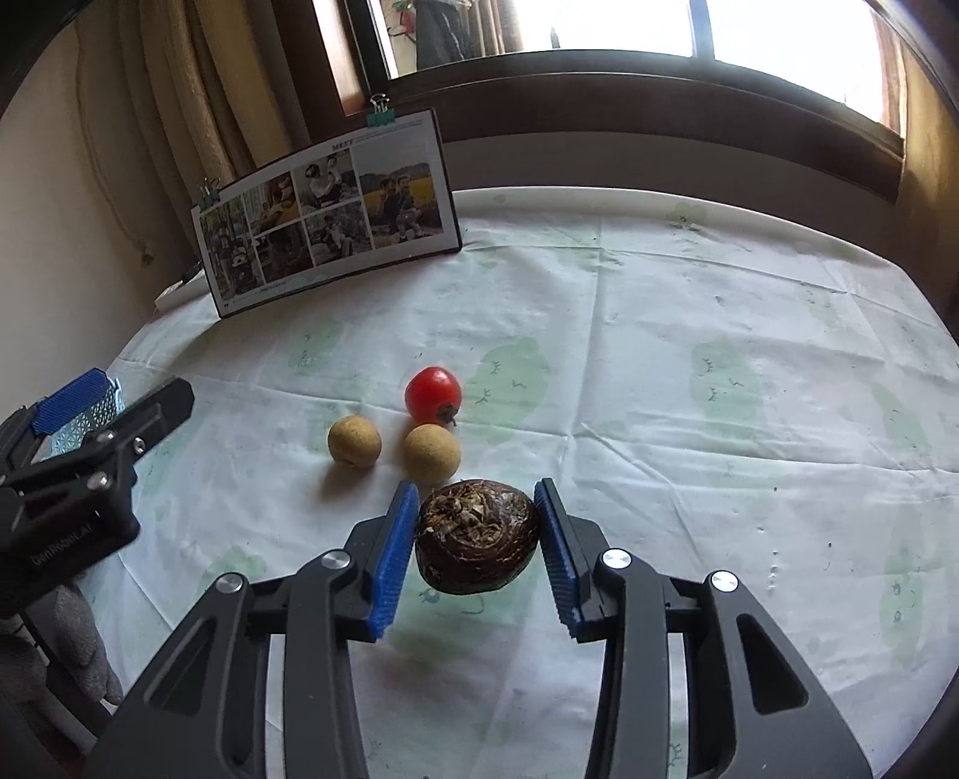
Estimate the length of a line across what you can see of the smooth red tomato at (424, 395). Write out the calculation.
True span ≈ 2.9 cm
Endpoints: (404, 393), (461, 399)
Apparent span = sqrt((461 - 404)^2 + (399 - 393)^2) = 57 px
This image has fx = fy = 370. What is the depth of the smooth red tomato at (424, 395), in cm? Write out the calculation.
Depth = focal length * true span / apparent span = 370 * 2.9 / 57 = 18.8 cm
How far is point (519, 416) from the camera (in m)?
0.18
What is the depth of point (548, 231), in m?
0.32
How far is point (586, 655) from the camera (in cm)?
10.2
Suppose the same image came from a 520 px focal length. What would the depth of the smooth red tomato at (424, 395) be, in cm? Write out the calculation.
Depth = focal length * true span / apparent span = 520 * 2.9 / 57 = 26.5 cm
